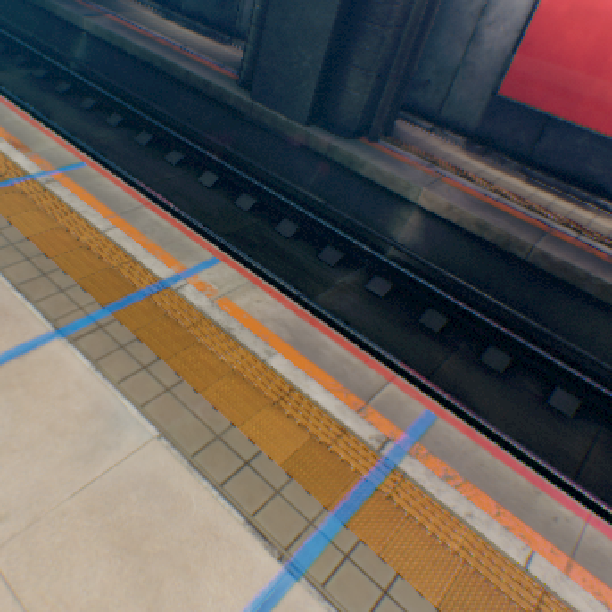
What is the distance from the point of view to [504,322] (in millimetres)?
10085

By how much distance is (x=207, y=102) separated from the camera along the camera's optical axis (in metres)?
12.4

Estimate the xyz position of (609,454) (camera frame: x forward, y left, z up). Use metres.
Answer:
(8.29, -3.80, -1.84)

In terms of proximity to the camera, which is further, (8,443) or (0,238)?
(0,238)

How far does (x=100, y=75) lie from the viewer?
13.4 meters

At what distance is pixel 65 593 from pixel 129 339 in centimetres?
245

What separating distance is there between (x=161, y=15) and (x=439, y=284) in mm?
11281

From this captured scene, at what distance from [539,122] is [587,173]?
1295 millimetres

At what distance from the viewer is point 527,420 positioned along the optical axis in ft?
27.4

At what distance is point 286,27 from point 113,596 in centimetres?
991

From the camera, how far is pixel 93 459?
455cm

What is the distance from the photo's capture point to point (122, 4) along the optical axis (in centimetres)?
1527

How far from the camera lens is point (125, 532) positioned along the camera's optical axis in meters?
4.21

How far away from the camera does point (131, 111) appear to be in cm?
1209

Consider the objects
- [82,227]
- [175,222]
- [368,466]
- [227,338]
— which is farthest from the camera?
[175,222]

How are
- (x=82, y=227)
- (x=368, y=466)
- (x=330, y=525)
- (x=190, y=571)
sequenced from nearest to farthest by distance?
(x=190, y=571) → (x=330, y=525) → (x=368, y=466) → (x=82, y=227)

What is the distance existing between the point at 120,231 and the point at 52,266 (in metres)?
1.12

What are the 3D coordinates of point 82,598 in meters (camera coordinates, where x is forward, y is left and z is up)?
(3.80, 1.50, -1.94)

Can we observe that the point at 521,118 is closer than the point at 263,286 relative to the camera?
No

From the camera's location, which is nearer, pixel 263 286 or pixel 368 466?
pixel 368 466

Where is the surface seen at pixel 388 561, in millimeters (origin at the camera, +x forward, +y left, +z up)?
(4744, -580, -1931)

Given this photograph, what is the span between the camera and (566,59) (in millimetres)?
10184

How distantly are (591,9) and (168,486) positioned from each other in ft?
32.4
